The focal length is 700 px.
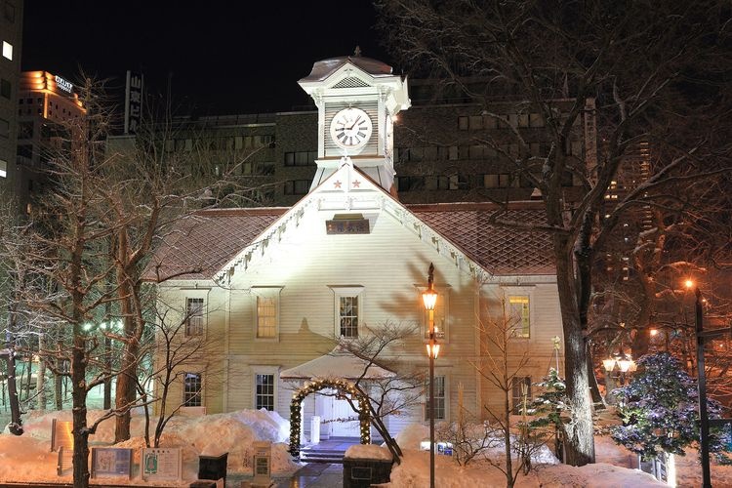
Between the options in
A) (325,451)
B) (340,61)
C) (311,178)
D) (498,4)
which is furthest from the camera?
(311,178)

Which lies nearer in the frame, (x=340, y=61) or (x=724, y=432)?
(x=724, y=432)

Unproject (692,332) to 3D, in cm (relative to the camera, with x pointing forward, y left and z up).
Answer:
(2428, -1127, -305)

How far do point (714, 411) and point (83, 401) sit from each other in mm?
17543

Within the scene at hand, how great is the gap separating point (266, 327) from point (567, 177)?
3884 centimetres

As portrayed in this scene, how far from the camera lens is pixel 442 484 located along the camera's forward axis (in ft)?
56.9

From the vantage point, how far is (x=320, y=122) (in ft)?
108

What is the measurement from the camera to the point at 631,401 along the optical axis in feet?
75.5

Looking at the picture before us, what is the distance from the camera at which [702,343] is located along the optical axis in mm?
11133

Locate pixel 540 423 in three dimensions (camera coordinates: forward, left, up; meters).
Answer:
(21.25, -5.26, -5.41)

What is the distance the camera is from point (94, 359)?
1991cm

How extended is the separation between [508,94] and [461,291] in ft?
26.6

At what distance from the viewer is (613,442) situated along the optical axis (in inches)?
1025

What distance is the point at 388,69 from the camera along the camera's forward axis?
32.9m

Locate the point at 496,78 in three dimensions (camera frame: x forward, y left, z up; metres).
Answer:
(22.05, -4.08, 5.19)

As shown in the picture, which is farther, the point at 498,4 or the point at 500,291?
the point at 500,291

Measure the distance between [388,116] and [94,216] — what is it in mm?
14483

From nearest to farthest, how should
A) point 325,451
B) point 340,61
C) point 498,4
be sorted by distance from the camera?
point 498,4 < point 325,451 < point 340,61

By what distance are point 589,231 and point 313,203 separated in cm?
1216

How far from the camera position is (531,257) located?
94.1ft

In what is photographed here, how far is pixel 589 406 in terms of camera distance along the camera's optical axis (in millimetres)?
20359

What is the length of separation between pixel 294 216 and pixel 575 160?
38.0 feet
